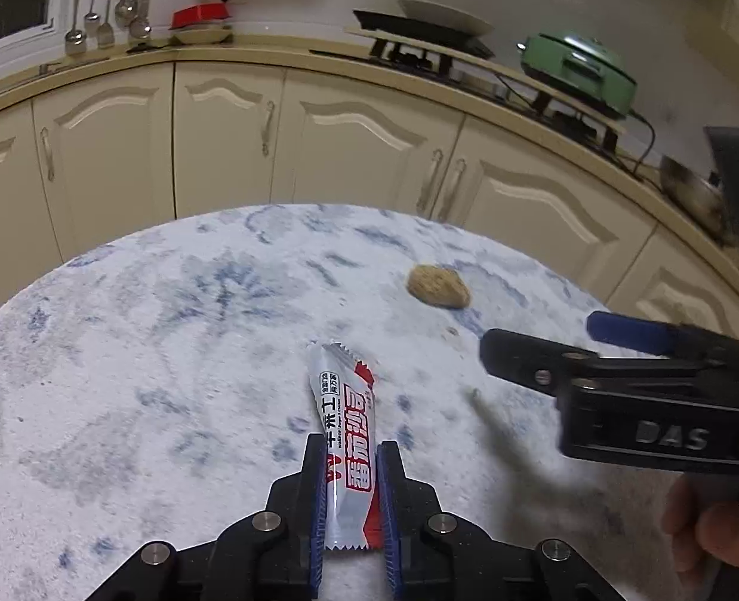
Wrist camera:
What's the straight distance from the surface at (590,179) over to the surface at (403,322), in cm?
Roughly 57 centimetres.
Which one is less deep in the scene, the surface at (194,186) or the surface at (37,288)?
The surface at (37,288).
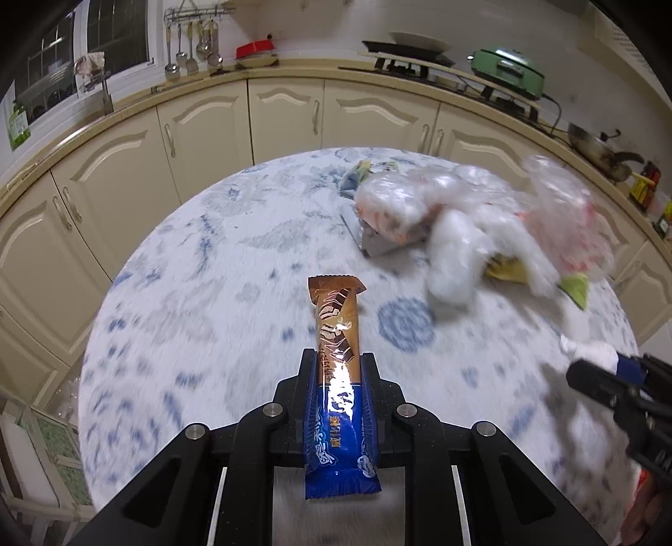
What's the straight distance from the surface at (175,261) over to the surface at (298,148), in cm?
Roughly 95 centimetres.
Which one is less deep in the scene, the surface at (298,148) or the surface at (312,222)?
The surface at (312,222).
